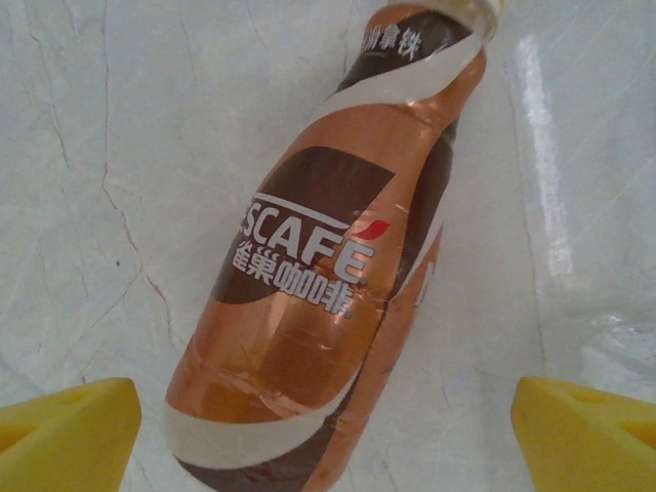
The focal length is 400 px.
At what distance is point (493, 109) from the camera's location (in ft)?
0.450

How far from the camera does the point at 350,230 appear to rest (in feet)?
0.308

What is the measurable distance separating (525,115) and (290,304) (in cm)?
10.5

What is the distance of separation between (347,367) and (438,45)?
0.084 m

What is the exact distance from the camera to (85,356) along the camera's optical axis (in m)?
0.167

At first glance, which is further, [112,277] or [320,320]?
[112,277]

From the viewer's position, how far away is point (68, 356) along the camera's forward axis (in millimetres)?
168

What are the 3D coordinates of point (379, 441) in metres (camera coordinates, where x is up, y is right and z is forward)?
(-0.077, 0.023, 0.158)

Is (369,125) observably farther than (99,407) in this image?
Yes

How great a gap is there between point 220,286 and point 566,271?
0.390 ft

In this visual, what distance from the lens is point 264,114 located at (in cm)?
14.6

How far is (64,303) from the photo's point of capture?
0.165m

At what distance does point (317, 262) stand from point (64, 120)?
12.7cm

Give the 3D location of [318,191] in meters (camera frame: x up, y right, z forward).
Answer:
(0.013, -0.001, 0.096)

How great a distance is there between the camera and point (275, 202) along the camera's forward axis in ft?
0.327

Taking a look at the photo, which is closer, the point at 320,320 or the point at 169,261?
the point at 320,320

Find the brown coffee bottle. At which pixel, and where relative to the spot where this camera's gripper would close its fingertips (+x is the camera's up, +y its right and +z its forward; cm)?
(338,287), offset (2.6, 0.3, 0.1)

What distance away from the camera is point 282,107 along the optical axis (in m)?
0.145
